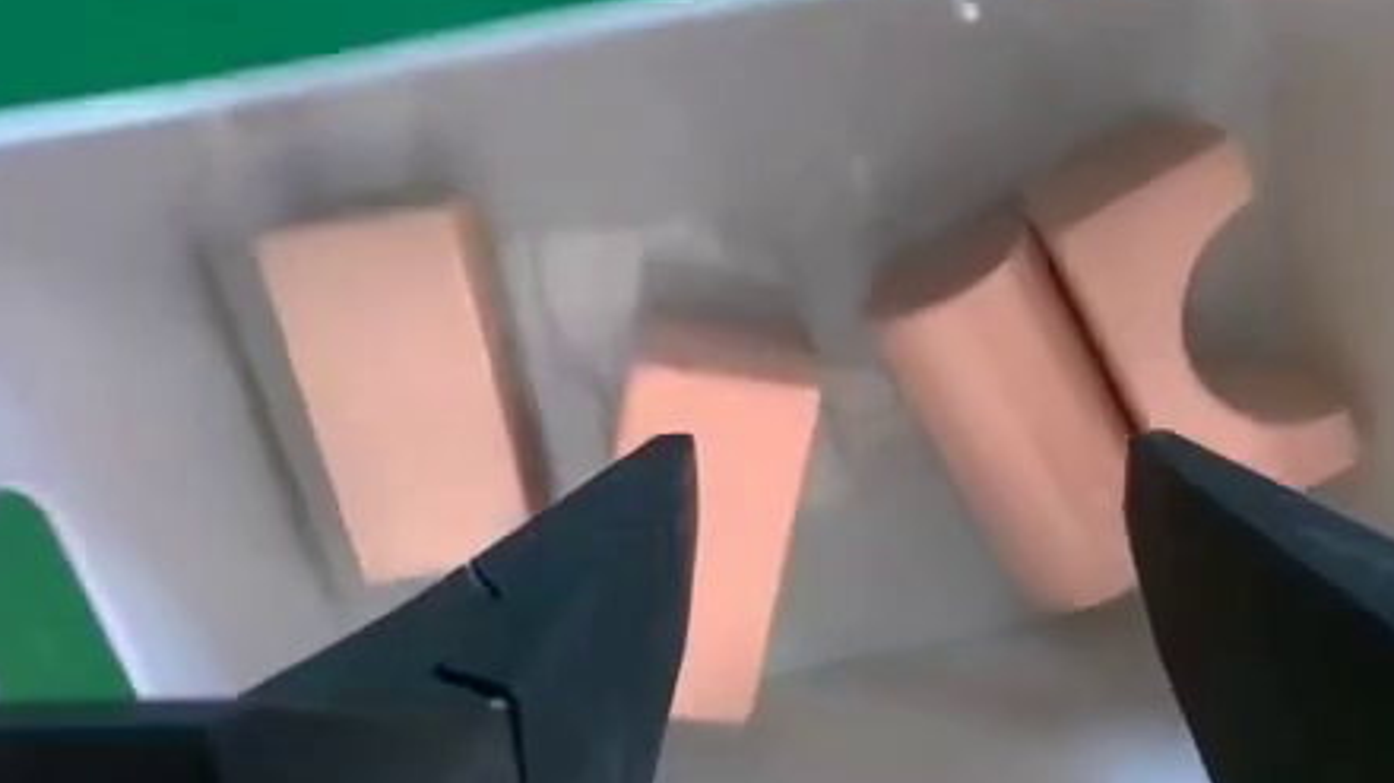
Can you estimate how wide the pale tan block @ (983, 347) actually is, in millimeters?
29 mm
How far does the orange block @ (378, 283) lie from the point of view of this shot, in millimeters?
160 mm
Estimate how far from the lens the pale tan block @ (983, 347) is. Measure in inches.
6.4 in
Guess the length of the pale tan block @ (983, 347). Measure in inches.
2.8 in
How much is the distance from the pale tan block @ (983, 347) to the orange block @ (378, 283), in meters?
0.095 m
